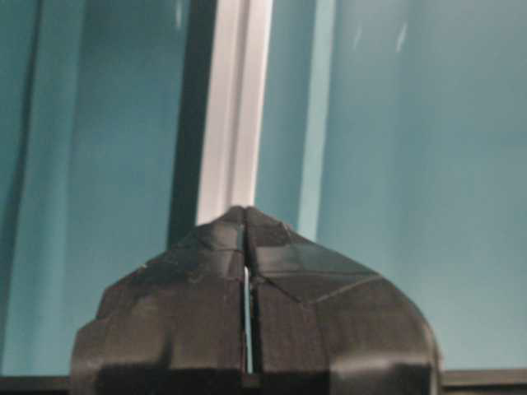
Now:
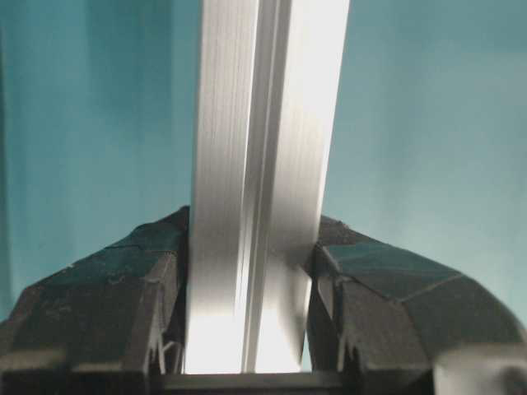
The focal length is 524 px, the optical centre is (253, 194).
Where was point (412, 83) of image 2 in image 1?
[425, 158]
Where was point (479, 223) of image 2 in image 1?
[505, 298]
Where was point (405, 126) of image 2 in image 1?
[421, 198]
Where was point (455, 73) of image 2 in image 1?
[464, 149]
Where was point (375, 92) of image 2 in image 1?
[389, 166]
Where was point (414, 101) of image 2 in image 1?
[428, 175]
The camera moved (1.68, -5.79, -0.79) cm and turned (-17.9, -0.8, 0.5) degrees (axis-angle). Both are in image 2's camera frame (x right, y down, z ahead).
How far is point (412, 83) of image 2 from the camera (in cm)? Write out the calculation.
Match in image 1: (425, 158)
Lens distortion: small
Corrected for the turn = (425, 158) rotated by (17.9, 0.8, -0.5) degrees = (445, -18)
Parallax in y = -18 - 83 = -101 px
Pixels from centre = -18 - 194 = -212 px
Depth = (focal length * move down - pixels from centre * move ahead) / parallax = (524 * (-5.79) - (-212) * (-0.79)) / (-101) = (-3033.96 - 167.48) / (-101) = -3201.44 / (-101) = 31.7 cm
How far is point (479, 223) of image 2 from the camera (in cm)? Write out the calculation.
Match in image 1: (505, 298)
Lens distortion: small
Corrected for the turn = (505, 298) rotated by (17.9, 0.8, -0.5) degrees = (511, 131)
Parallax in y = 131 - 223 = -92 px
Pixels from centre = 131 - 194 = -63 px
Depth = (focal length * move down - pixels from centre * move ahead) / parallax = (524 * (-5.79) - (-63) * (-0.79)) / (-92) = (-3033.96 - 49.77) / (-92) = -3083.73 / (-92) = 33.5 cm
